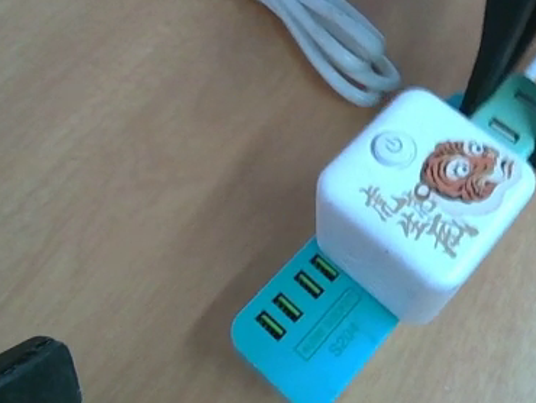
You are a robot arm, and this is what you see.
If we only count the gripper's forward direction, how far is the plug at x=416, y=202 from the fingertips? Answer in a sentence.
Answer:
The along-axis distance from the fingertips to the plug at x=416, y=202 works out to 3.3 in.
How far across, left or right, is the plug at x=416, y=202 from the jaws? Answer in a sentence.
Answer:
To be in line with the plug at x=416, y=202, the fingertips should slide 0.9 in to the right.
